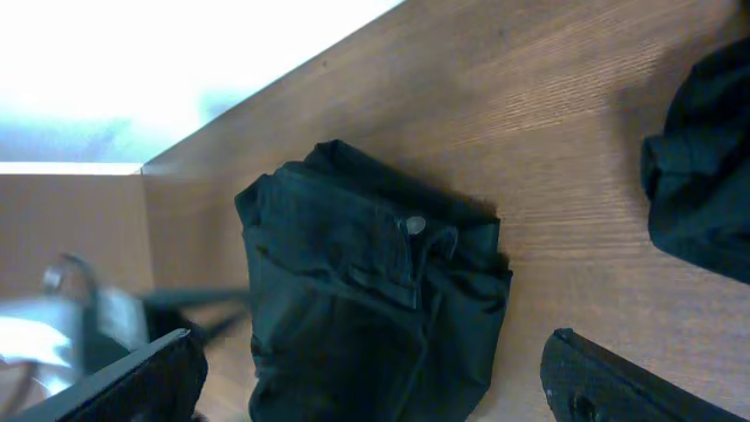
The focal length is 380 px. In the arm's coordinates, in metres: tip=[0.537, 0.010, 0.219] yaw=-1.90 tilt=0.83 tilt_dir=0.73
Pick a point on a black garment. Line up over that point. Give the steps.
Black garment: pixel (379, 286)
Where the gripper would land: (600, 249)
Error right in the image: about -0.132 m
Error up in the image: about -0.037 m
Image right, in the arm's axes = (cos(yaw), sin(yaw)) = (cos(-1.90), sin(-1.90)) = (-0.323, -0.946)
Image up, in the arm's axes = (-sin(yaw), cos(yaw)) = (0.946, -0.323)
Move = error right * image right + error up * image up = -0.132 * (-0.323, -0.946) + (-0.037) * (0.946, -0.323) = (0.008, 0.137) m
Goal = tip + move = (0.537, 0.010) + (0.008, 0.137) = (0.545, 0.147) m
Distance to move = sqrt(0.008^2 + 0.137^2) = 0.137 m
Already lined up (within 0.02 m)? 0.137 >= 0.02, so no
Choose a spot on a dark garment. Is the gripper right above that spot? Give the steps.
Dark garment: pixel (696, 157)
Where the gripper would land: (600, 249)
Error right in the image: about 0.050 m
Error up in the image: about 0.056 m
Image right, in the arm's axes = (cos(yaw), sin(yaw)) = (cos(-1.90), sin(-1.90)) = (-0.323, -0.946)
Image up, in the arm's axes = (-sin(yaw), cos(yaw)) = (0.946, -0.323)
Move = error right * image right + error up * image up = 0.050 * (-0.323, -0.946) + 0.056 * (0.946, -0.323) = (0.037, -0.065) m
Goal = tip + move = (0.537, 0.010) + (0.037, -0.065) = (0.574, -0.055) m
Distance to move = sqrt(0.037^2 + (-0.065)^2) = 0.075 m
Lined up (within 0.02 m)? 0.075 >= 0.02, so no
